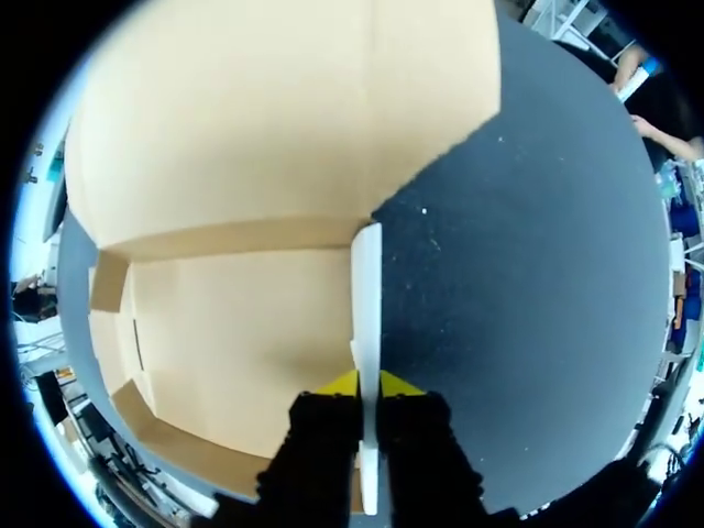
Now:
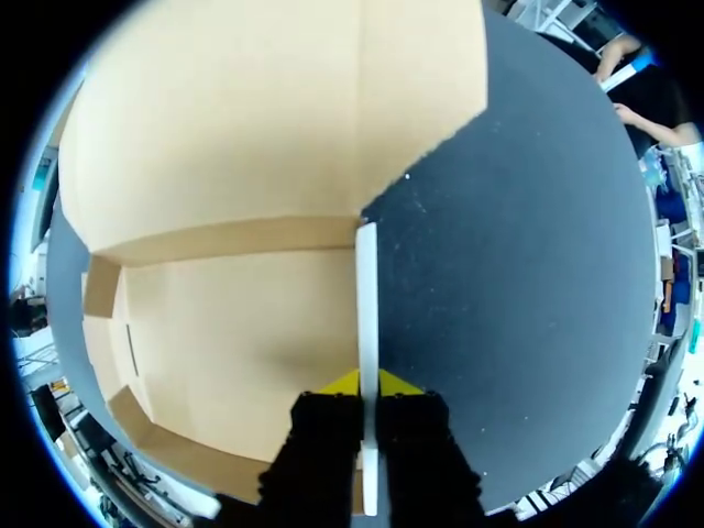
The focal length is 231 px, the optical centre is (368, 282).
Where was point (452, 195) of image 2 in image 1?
[462, 200]
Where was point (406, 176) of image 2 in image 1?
[416, 180]
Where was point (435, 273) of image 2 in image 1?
[441, 278]
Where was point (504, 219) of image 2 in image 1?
[514, 226]
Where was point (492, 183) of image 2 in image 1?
[502, 189]
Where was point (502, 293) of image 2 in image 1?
[509, 300]
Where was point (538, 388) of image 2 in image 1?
[541, 399]
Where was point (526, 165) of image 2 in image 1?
[538, 172]
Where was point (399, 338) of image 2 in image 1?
[403, 341]
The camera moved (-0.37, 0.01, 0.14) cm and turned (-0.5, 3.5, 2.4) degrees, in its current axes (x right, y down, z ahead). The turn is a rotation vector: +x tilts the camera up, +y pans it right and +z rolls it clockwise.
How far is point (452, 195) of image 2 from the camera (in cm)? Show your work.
In image 1: (462, 200)
Lens distortion: too large to triangulate
Depth by eye ≈ 11.3 cm
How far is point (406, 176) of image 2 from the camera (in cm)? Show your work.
In image 1: (416, 180)
Lens distortion: too large to triangulate
Depth by eye ≈ 11.2 cm
